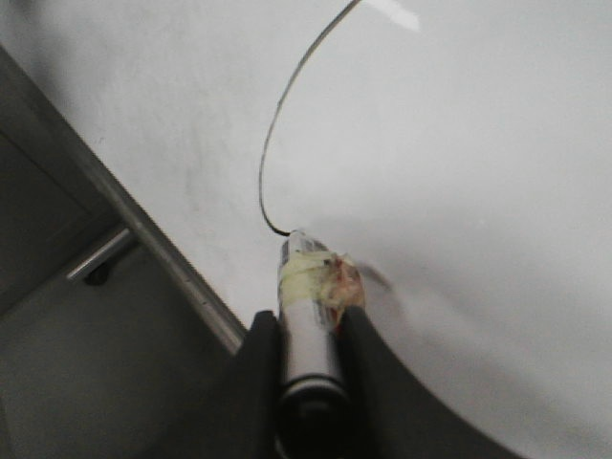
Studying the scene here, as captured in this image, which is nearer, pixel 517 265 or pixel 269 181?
pixel 517 265

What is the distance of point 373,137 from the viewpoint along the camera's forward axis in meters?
0.176

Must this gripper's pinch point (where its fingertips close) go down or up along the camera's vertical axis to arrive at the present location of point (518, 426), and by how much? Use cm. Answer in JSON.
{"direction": "down", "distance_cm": 3.7}

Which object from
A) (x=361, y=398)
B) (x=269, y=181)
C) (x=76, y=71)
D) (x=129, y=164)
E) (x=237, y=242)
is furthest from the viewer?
(x=76, y=71)

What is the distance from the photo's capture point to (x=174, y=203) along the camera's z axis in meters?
0.277

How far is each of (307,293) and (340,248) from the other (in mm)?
71

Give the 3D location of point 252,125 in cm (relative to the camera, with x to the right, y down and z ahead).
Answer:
(-2.7, -4.4, 21.8)

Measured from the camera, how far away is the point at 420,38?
156 mm

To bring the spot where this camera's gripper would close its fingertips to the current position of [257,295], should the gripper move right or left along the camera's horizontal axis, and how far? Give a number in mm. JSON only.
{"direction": "left", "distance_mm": 28}

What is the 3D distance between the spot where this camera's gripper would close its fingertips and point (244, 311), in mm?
140

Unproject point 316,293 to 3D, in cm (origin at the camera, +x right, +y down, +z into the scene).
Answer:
(0.2, 2.0, 12.8)

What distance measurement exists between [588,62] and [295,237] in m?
0.111

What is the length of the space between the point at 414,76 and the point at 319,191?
6.2cm

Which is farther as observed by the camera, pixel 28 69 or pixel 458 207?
pixel 28 69

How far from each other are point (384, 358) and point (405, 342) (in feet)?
0.331

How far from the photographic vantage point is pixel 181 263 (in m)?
0.282

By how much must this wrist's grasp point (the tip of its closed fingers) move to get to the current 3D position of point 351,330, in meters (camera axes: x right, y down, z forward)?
(0.008, -0.008, -0.017)

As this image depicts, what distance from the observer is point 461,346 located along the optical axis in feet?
0.550

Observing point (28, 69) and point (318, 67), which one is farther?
point (28, 69)

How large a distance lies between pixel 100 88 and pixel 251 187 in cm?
15.2

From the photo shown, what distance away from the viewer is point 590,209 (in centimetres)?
13.2

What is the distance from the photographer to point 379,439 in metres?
0.065

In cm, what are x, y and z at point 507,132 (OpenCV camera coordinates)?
(6.0, -2.6, 14.3)

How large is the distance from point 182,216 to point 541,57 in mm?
204

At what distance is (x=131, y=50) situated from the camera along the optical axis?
27.4 cm

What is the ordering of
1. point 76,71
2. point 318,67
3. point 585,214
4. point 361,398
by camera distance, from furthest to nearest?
1. point 76,71
2. point 318,67
3. point 585,214
4. point 361,398

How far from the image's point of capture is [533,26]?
0.434 ft
